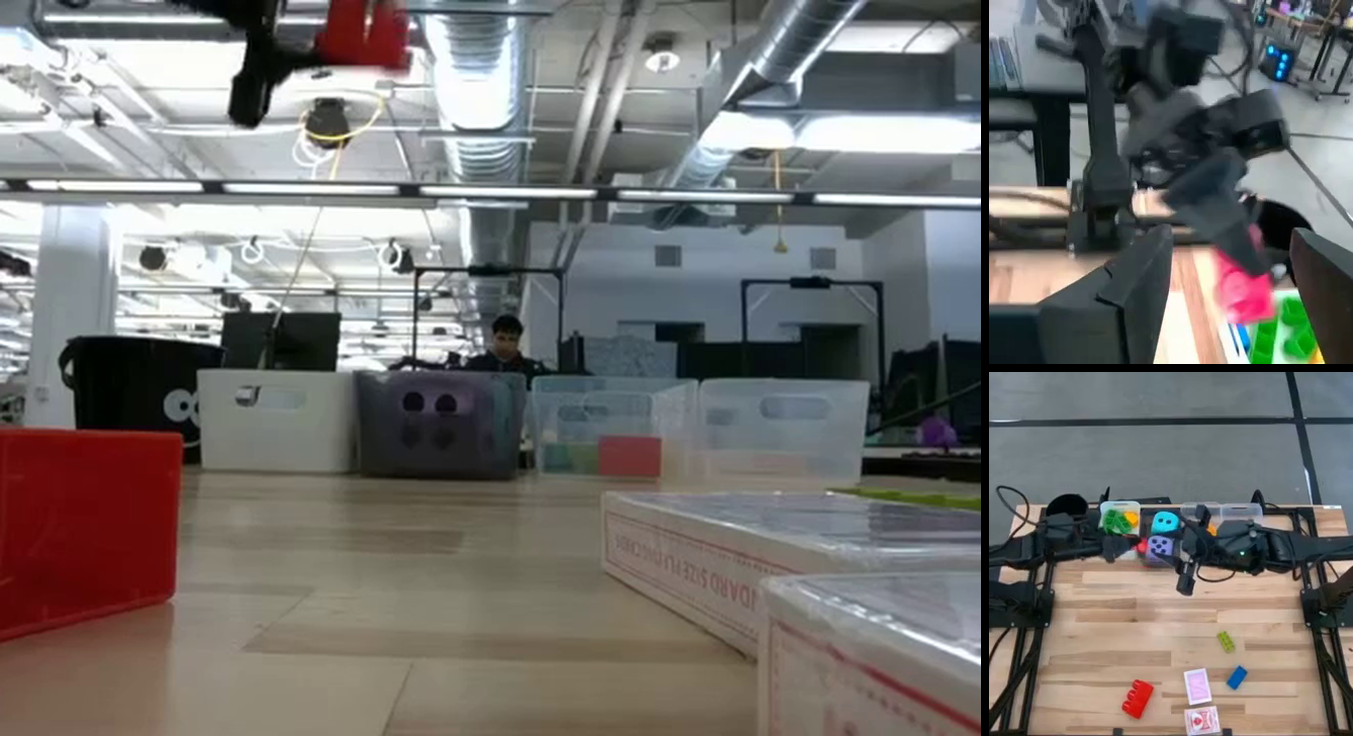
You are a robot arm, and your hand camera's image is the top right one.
1. Is the camera more than 10 centimeters away from pixel (x=1184, y=173)? Return a boolean.
true
2. Please compare pixel (x=1283, y=175) and pixel (x=1286, y=247) and say which is nearer to the camera.
pixel (x=1286, y=247)
3. Estimate how far from the lens pixel (x=1214, y=195) is. (Unit: centimetres) Digits only.
21.5
4. How far back from the lens is pixel (x=1214, y=90), in centimetres? Digits only.
370.6
5. Has pixel (x=1005, y=149) got more than 520 centimeters of space between it and the camera? Return a boolean.
false
